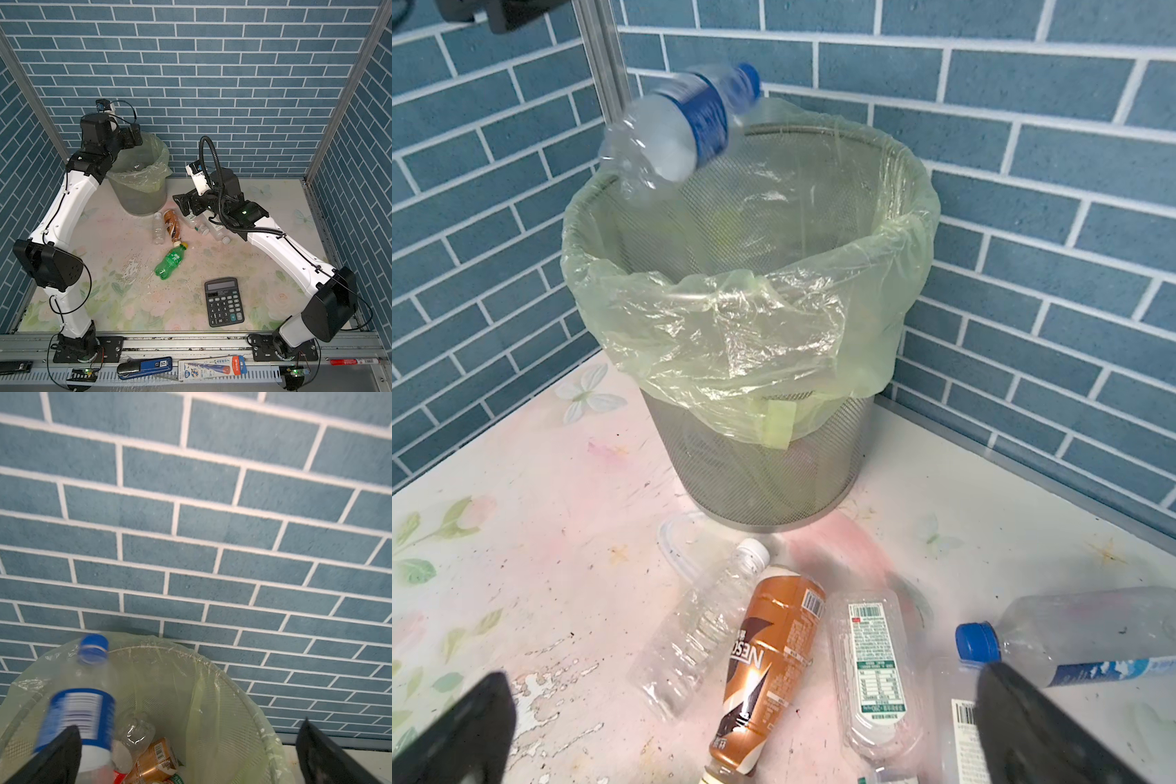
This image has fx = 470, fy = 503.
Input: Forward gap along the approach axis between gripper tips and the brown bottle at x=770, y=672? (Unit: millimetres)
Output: 172
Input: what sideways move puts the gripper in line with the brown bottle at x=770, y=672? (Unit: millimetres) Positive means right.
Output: 27
